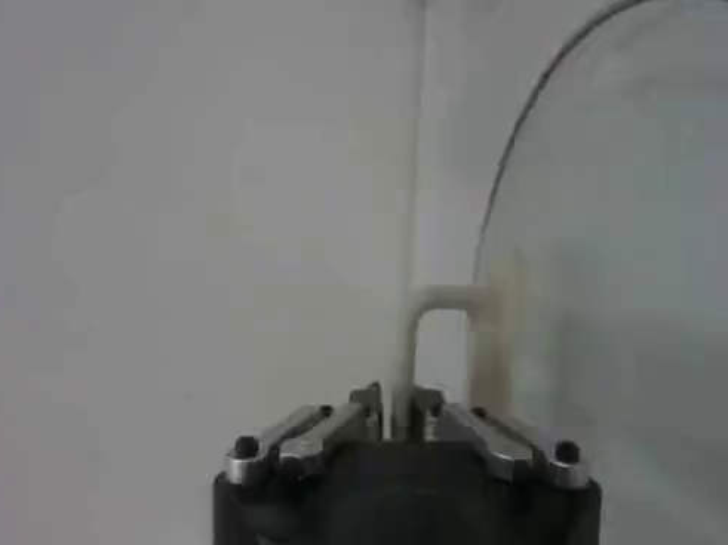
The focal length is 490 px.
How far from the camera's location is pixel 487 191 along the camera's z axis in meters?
0.353

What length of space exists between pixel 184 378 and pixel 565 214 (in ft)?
1.453

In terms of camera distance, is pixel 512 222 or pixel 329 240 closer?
pixel 512 222

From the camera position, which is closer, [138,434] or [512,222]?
[512,222]

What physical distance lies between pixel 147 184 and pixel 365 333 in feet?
0.951

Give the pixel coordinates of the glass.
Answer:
[670,265]

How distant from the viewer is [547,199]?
0.267m

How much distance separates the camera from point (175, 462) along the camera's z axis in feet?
1.772

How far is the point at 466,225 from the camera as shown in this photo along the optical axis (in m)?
0.397

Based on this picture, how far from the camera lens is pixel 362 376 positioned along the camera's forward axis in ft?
1.840

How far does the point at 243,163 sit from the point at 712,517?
0.497 metres

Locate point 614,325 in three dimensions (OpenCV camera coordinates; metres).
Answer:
(0.109, 0.023, 0.210)

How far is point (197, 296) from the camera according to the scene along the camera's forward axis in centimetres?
53.8

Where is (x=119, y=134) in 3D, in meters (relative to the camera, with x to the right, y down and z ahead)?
(-0.262, -0.149, 0.525)

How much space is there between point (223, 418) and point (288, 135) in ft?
1.060

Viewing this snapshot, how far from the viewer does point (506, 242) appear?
0.315m

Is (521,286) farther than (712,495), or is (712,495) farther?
(521,286)

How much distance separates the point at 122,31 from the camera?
0.522 m
